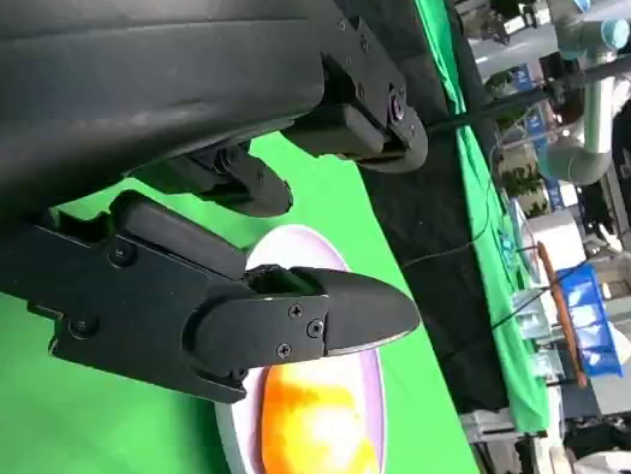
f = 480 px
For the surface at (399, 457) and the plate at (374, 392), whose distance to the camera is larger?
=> The surface at (399, 457)
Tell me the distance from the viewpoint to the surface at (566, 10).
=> About 127.4 cm
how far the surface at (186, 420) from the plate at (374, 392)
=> About 18.6 cm
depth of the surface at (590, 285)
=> About 94.9 cm
